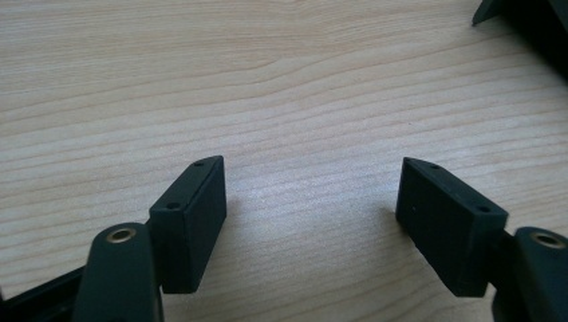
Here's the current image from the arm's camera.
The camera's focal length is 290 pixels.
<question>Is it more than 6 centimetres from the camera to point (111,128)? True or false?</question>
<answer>True</answer>
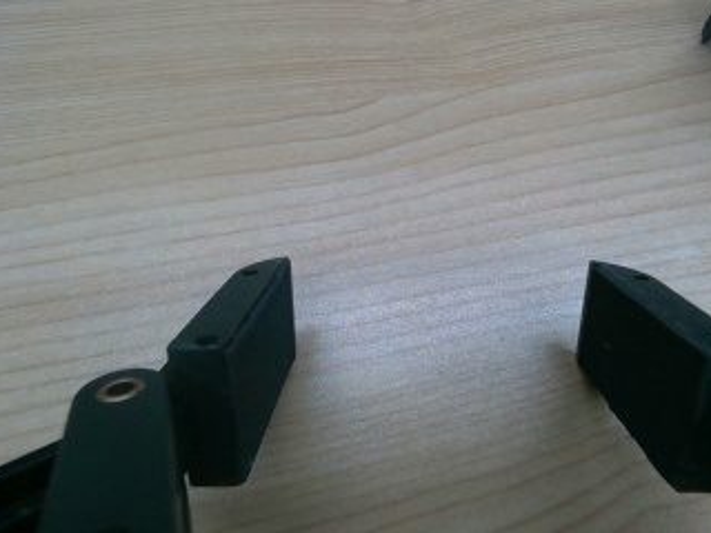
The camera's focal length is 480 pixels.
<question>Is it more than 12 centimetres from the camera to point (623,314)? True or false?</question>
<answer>False</answer>
